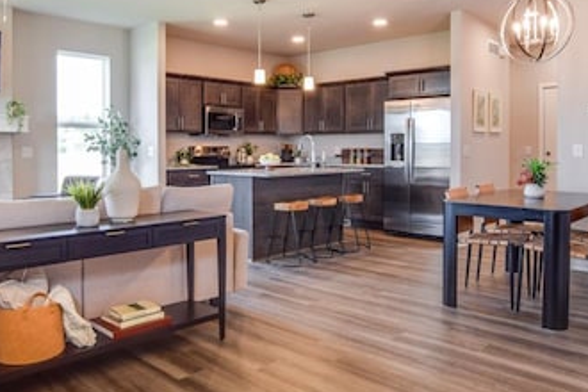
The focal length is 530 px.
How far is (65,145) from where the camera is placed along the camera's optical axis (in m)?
6.77

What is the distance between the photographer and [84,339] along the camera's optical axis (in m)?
2.78

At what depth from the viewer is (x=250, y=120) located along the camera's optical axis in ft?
29.0

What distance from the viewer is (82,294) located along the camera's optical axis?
10.1ft

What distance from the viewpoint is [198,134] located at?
26.9 ft

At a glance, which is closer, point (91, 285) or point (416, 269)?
point (91, 285)

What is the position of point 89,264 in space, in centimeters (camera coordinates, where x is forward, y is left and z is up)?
(310, 124, -41)

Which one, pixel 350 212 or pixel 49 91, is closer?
pixel 49 91

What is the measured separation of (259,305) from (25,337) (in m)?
1.99

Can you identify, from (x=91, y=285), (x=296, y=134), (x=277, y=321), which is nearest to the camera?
(x=91, y=285)

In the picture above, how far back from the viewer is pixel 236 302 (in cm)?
428

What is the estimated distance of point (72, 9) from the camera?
6.07 metres

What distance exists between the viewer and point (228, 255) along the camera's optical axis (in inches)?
156

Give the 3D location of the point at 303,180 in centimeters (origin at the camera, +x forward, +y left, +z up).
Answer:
(631, -8, 19)

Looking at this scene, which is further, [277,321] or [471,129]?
[471,129]

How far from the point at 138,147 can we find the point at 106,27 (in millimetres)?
1745

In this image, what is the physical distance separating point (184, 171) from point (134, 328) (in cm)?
484

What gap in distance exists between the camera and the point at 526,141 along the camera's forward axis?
29.1 ft

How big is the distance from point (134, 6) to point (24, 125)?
200 cm

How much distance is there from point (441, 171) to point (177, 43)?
4.29 meters

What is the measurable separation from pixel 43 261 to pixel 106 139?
16.1 feet

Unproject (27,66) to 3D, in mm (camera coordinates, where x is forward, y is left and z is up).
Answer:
(6188, 3378, 1633)

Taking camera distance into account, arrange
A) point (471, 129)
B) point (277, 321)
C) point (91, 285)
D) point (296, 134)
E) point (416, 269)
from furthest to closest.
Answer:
1. point (296, 134)
2. point (471, 129)
3. point (416, 269)
4. point (277, 321)
5. point (91, 285)
